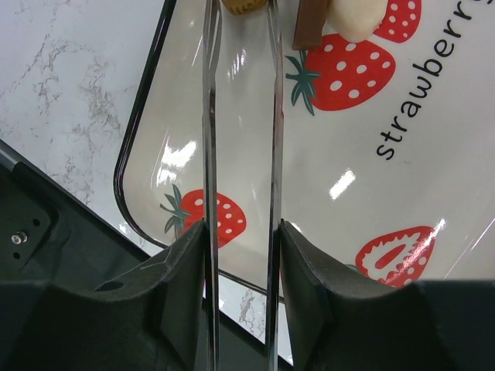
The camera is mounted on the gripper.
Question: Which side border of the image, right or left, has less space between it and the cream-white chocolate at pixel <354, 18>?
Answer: right

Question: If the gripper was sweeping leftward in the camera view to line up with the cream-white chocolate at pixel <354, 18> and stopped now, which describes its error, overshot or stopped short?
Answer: overshot

